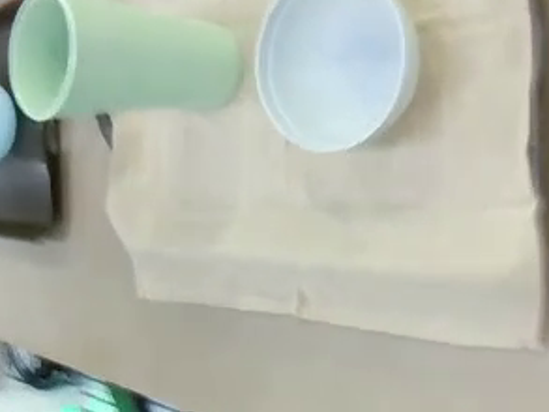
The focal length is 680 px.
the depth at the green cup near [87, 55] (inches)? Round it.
It's about 16 inches away.
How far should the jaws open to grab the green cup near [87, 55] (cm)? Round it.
It's about 7 centimetres across.
